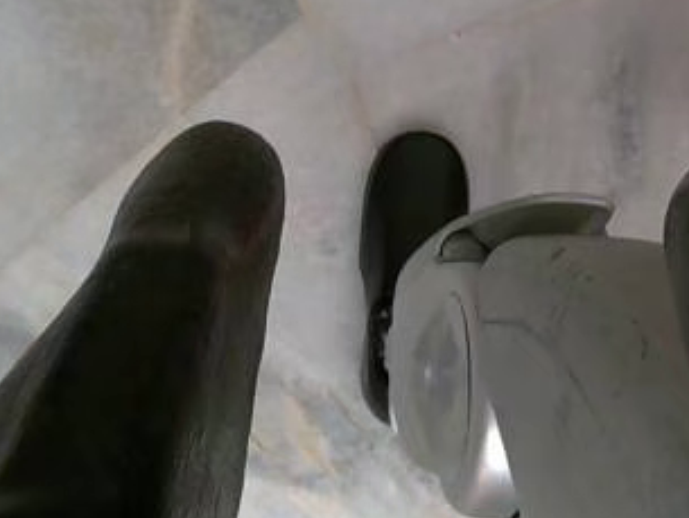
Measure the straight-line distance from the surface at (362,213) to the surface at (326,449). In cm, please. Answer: It comes to 16.8 centimeters.
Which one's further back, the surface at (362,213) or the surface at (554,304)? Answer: Looks like the surface at (362,213).
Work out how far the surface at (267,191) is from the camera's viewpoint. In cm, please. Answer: Somewhere near 9.9 centimeters.
